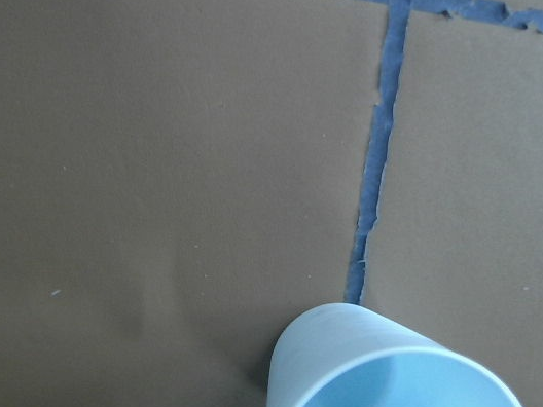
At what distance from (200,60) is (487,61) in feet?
0.41

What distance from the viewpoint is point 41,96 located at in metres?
0.19

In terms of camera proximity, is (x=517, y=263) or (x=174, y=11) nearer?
(x=174, y=11)

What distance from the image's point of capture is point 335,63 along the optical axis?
7.91 inches

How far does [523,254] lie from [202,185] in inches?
5.74

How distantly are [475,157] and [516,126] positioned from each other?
23mm

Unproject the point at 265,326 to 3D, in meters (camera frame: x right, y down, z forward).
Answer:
(-0.002, 0.052, 0.205)

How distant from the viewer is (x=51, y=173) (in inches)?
7.59

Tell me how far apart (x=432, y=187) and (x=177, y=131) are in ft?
0.37

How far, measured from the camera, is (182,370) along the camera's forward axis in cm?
20.3

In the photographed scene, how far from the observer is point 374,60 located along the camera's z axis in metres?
0.20

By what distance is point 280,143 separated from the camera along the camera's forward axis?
201 mm

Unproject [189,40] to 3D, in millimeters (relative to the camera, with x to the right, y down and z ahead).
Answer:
(-33, -67, 195)

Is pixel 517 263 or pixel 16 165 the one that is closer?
pixel 16 165

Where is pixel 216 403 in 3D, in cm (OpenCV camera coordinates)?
(-2.3, 8.5, 20.5)

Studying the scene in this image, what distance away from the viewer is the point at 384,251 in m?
0.21

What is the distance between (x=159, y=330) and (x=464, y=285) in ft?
0.44

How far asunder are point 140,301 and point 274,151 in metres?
0.08

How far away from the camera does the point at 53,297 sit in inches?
7.72

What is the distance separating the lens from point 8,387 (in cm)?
19.6
